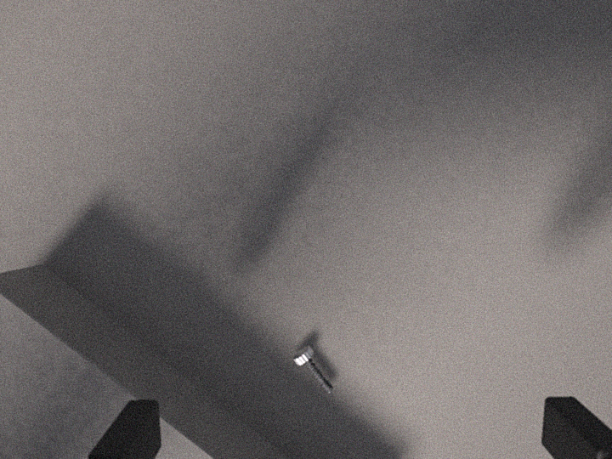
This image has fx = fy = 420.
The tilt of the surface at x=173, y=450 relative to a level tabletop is 0°.
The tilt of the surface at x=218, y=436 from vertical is 0°.
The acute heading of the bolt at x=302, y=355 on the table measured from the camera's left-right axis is 53°.
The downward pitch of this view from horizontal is 85°.
